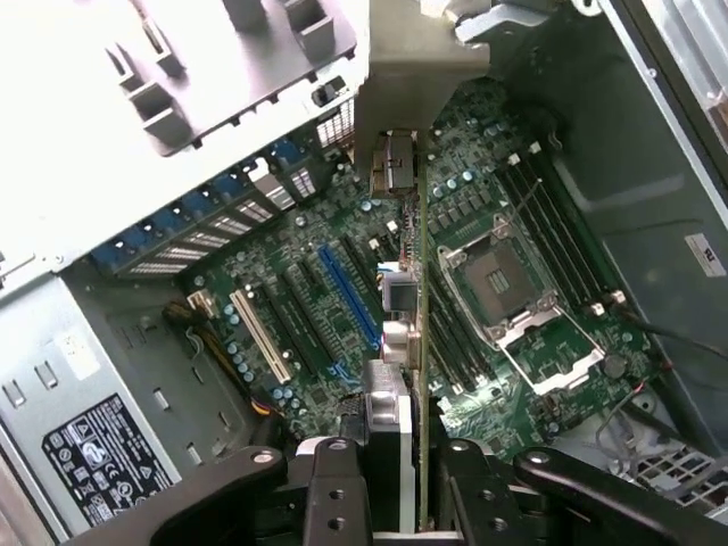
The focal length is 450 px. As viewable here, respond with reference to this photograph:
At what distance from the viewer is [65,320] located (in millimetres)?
238

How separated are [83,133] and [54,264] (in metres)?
0.226

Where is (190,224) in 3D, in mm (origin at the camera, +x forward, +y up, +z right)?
(274, 33, -105)

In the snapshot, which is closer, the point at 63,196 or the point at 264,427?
the point at 264,427

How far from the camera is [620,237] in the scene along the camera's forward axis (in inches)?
13.90

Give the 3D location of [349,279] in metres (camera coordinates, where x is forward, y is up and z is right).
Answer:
(0.382, -0.001, -0.011)

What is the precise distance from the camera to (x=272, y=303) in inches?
14.77

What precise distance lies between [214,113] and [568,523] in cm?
40.2

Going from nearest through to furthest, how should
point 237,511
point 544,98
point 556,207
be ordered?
point 237,511
point 544,98
point 556,207

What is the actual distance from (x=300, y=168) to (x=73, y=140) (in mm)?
255

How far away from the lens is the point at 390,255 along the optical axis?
0.379 meters

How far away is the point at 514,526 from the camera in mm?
76

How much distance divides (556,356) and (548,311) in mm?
43

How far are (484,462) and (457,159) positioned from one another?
1.051 ft

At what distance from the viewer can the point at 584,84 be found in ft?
0.965

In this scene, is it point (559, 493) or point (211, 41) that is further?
point (211, 41)

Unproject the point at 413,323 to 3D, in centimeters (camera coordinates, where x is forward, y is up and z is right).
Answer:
(13.5, -1.3, 1.5)

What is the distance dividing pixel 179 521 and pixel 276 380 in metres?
0.308

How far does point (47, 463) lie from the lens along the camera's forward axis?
23.8 centimetres

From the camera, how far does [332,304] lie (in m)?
0.383

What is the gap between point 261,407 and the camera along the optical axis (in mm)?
350

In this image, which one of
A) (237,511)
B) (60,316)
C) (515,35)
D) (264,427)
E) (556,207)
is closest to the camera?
(237,511)

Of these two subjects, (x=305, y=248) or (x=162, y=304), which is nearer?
(x=162, y=304)
